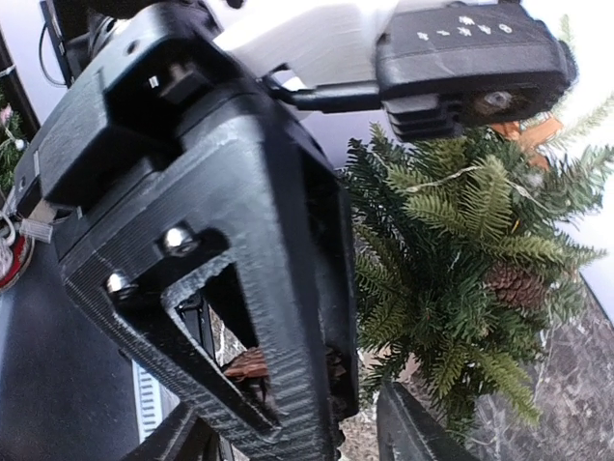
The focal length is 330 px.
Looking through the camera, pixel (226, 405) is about 6.6 cm away.
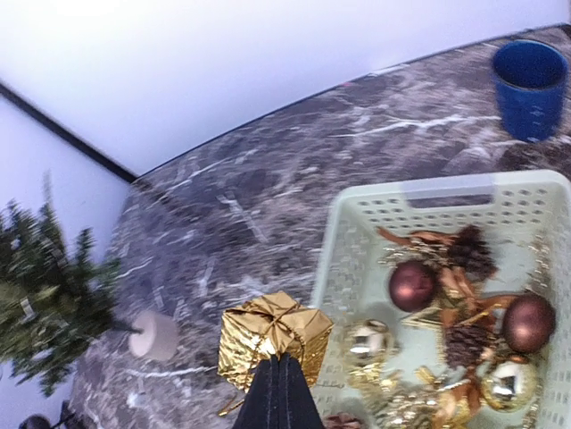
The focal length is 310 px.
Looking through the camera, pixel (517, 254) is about 22.3 cm away.
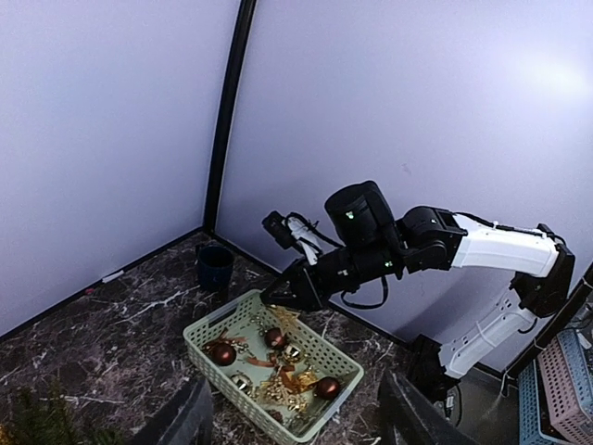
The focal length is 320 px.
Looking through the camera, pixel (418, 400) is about 7.1 cm away.
